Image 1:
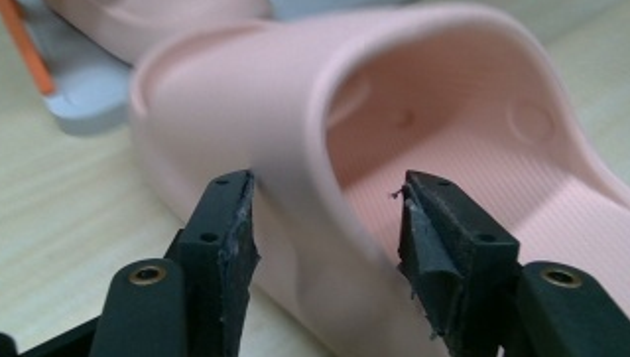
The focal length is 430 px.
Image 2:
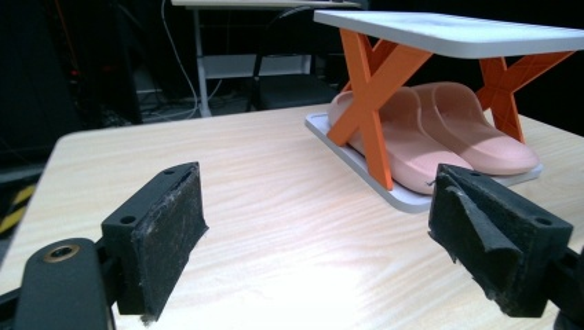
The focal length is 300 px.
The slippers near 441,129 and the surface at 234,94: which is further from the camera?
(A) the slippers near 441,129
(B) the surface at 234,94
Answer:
B
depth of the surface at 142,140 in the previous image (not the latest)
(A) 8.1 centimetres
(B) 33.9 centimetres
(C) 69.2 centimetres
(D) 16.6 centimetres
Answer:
D
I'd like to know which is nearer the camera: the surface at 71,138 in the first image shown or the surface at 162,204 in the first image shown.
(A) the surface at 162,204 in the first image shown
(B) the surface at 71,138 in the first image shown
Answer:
A
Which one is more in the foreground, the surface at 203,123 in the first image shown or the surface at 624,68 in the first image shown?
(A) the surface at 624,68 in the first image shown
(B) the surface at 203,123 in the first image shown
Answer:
B
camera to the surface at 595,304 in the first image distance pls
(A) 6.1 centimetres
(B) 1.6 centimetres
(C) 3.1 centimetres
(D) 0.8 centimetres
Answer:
A
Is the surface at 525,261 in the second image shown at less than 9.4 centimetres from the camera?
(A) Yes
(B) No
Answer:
A
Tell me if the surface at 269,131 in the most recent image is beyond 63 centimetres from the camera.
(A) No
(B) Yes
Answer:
A
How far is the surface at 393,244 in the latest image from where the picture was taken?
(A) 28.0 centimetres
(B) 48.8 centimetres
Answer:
A
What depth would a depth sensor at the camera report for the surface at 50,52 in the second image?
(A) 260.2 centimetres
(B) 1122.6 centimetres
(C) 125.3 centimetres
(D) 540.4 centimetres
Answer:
C
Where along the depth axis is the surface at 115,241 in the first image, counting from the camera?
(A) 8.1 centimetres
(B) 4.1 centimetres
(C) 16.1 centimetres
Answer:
C
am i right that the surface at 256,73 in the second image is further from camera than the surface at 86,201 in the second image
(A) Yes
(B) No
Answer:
A
